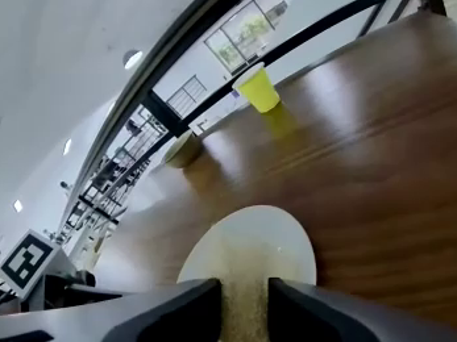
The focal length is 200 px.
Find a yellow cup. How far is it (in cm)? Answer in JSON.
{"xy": [256, 84], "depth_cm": 33.8}
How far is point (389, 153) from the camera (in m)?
0.156
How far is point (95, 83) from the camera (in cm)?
348.4
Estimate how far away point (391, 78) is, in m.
0.207
